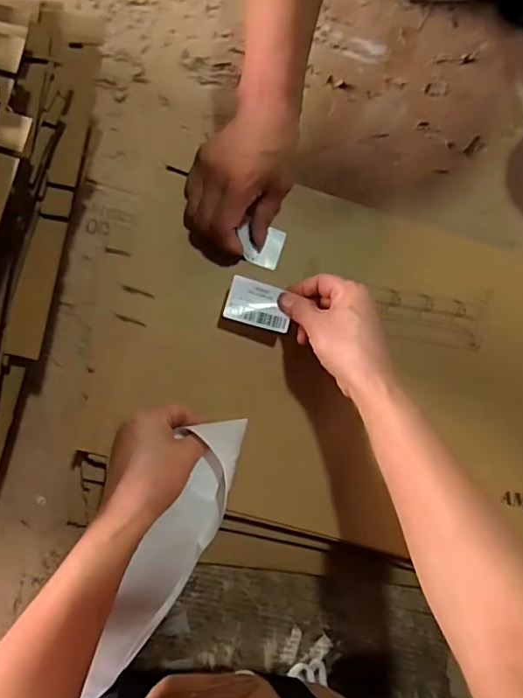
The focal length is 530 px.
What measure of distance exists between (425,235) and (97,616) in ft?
1.46

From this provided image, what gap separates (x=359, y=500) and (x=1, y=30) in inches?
18.49

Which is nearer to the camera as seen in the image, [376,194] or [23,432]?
[23,432]

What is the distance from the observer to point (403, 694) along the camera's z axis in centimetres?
56.2

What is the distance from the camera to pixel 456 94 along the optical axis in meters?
0.62

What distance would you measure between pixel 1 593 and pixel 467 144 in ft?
2.33

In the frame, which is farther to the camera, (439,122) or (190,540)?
(439,122)

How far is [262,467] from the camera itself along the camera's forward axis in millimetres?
556

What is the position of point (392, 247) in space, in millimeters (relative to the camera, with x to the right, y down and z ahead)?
(127, -99, 523)

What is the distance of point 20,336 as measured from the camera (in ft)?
1.43

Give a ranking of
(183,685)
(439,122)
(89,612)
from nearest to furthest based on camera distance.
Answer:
(89,612) → (183,685) → (439,122)

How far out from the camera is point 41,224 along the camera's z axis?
44.5cm

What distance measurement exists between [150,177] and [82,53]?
12.9cm

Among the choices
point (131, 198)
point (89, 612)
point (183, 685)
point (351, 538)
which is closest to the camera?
point (89, 612)

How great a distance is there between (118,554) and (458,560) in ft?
0.78

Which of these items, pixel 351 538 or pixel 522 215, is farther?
pixel 522 215

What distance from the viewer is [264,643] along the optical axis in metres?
0.55

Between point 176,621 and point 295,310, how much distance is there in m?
0.34

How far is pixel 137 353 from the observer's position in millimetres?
549

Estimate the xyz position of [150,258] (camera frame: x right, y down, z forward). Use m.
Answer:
(-0.117, -0.095, 0.554)

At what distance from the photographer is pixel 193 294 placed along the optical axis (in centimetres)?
56.1

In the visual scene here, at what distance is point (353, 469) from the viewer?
1.623ft

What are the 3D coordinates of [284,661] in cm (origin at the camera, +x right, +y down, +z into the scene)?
(2.4, 33.1, 54.7)
